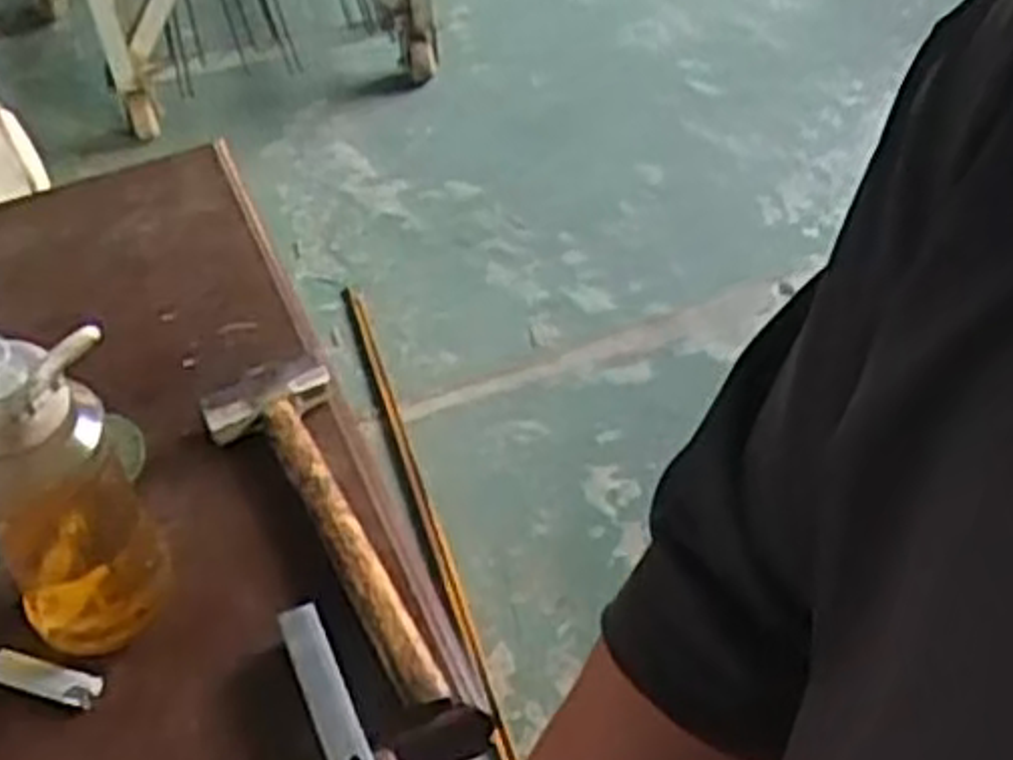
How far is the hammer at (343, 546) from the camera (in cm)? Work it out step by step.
Opposite edges: (279, 362), (413, 703)
Physical size across the view: about 25.2 cm
Size in the image = sqrt((413 - 279)^2 + (703 - 362)^2) = 366 px
Focal length: about 1280 px
Distance from the camera = focal length * physical size / size in the image = 1280 * 25.2 / 366 = 88.1 cm
